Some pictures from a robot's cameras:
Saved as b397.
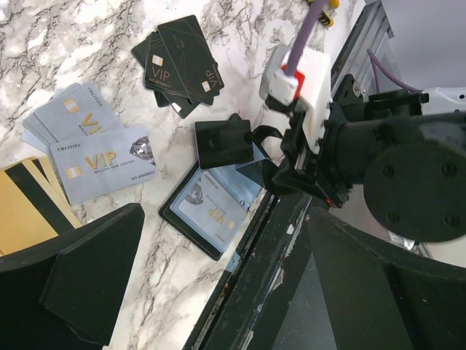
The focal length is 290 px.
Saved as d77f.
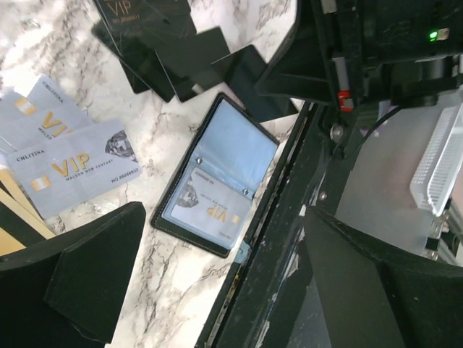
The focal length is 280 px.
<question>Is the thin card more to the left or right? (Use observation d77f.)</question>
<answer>Left</answer>
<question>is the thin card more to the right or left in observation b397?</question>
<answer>Left</answer>
